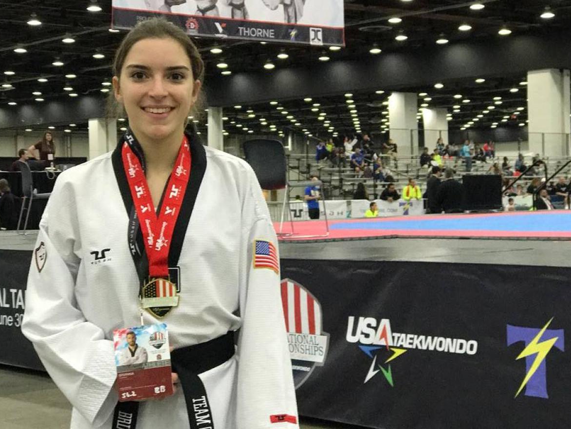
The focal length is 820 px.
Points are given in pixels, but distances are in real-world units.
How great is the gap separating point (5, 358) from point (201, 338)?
5.49 metres

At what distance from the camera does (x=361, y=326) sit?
14.1ft

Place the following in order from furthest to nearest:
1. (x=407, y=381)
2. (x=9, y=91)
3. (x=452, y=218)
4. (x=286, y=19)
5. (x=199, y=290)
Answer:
(x=9, y=91) > (x=452, y=218) > (x=286, y=19) > (x=407, y=381) > (x=199, y=290)

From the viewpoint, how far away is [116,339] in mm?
1486

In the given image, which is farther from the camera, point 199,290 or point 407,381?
point 407,381

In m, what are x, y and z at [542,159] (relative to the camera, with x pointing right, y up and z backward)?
(6.43, 1.37, -20.57)

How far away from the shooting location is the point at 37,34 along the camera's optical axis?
21760 millimetres

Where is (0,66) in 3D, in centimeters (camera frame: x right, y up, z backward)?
(-924, 478, -2654)

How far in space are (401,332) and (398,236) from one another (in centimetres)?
382

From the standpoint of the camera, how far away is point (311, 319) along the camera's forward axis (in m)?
4.52

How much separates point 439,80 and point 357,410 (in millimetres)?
19985

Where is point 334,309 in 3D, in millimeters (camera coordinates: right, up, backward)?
(265, -512, -4414)

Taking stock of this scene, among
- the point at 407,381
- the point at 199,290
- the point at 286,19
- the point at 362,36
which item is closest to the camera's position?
the point at 199,290

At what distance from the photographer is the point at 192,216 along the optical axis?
156cm

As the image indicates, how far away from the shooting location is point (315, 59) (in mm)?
25235

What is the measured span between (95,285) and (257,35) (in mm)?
7539

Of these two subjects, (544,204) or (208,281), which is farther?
(544,204)

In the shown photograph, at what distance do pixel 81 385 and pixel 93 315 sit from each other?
14cm

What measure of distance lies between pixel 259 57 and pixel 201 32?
54.3 feet

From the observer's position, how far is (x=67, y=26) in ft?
66.4

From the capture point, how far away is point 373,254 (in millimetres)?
5403

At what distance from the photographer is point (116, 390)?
59.4 inches
